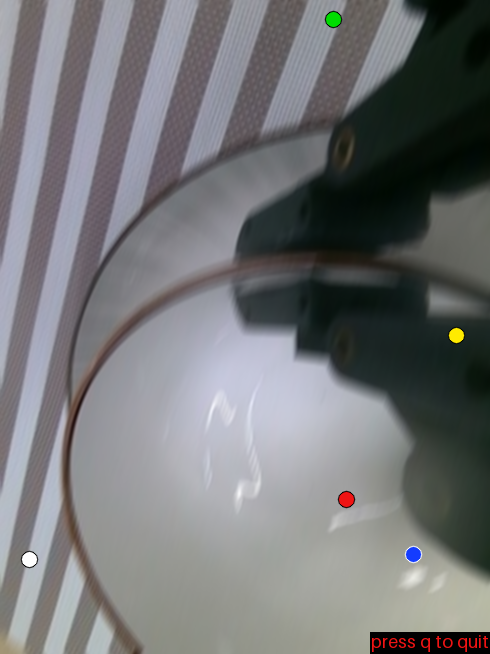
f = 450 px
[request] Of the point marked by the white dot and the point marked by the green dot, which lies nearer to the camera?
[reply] The point marked by the green dot.
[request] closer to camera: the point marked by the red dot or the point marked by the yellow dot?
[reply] The point marked by the yellow dot is the nearer one.
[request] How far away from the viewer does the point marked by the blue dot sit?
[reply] Its depth is about 15.4 cm.
